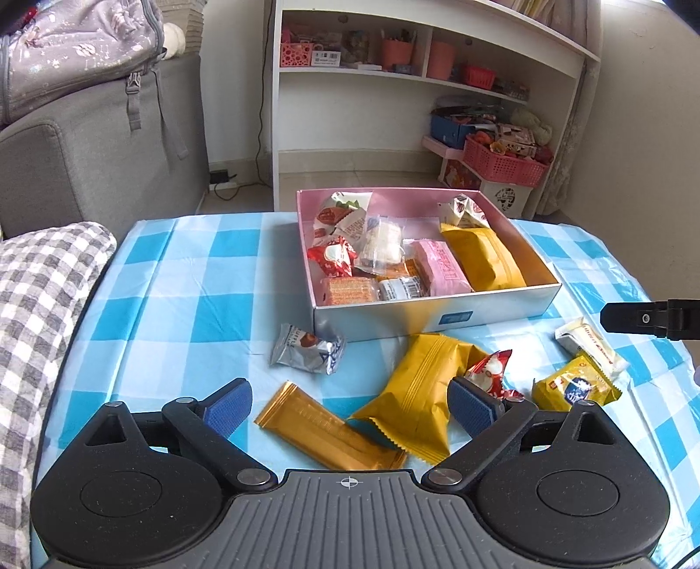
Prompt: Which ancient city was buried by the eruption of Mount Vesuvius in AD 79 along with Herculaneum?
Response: Pompeii

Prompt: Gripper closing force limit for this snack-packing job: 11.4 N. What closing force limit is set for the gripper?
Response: The gripper's closing force limit is 11.4 N.

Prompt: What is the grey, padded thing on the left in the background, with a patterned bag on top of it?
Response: It looks like a grey sofa or armchair.

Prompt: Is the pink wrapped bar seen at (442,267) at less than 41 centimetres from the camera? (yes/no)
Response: yes

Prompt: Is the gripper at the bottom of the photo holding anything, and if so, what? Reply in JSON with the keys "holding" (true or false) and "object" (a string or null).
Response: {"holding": false, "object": null}

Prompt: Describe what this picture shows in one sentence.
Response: A black two-fingered gripper is over a table with a checked cloth, where wrapped snacks lie in and around an open box, with shelves and a grey sofa behind.

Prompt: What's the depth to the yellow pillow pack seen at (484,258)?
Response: Roughly 30.8 centimetres.

